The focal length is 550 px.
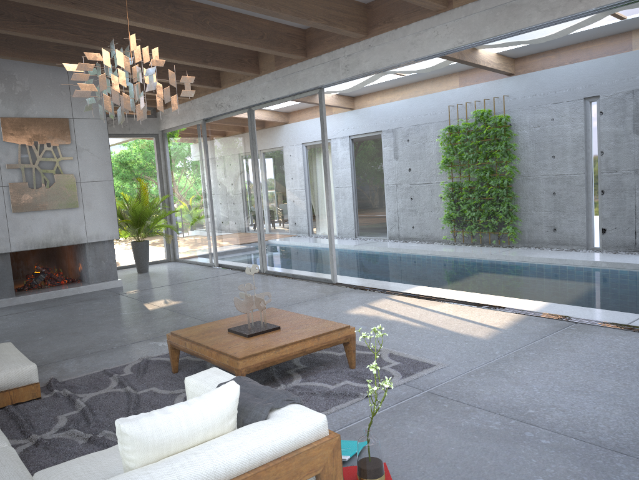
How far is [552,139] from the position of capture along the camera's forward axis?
943 cm

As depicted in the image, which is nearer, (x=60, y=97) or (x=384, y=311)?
(x=384, y=311)

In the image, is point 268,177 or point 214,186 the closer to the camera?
point 268,177

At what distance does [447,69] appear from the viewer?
34.9 feet

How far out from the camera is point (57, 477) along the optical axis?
2.35 m

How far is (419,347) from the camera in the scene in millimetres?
4729

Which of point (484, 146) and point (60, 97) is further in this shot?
point (484, 146)

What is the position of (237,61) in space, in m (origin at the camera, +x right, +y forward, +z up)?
(-1.21, 8.17, 2.63)

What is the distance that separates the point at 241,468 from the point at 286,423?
266 millimetres

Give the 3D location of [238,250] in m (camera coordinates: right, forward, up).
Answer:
(-1.44, 9.86, -0.19)

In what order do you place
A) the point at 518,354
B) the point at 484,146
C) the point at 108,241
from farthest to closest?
the point at 484,146
the point at 108,241
the point at 518,354

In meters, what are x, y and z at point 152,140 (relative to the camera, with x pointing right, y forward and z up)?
(-3.45, 11.45, 2.05)

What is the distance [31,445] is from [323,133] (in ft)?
17.8

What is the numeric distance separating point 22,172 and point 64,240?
1.15m

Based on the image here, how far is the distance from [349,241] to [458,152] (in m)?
3.50

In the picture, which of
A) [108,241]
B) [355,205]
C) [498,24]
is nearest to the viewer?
[498,24]

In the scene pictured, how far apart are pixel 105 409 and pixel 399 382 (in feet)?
6.73

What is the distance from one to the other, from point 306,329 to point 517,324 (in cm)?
218

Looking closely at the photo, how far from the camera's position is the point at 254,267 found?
4.24m

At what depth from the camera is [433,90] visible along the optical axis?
1134 cm

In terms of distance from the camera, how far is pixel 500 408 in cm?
341

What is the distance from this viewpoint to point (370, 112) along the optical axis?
41.5 ft

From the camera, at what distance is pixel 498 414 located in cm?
333
